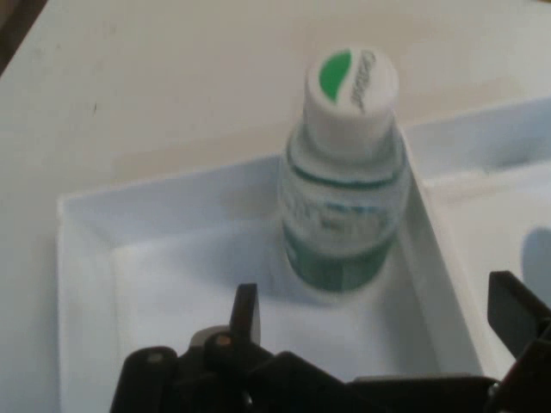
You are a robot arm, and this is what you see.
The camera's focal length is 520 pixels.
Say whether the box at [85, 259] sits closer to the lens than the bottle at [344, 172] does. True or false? False
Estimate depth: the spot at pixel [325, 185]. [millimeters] 238
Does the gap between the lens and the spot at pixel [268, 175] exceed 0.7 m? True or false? False
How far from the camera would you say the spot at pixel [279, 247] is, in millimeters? 355
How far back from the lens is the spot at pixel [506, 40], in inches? 16.5
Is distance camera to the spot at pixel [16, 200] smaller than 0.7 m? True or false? True
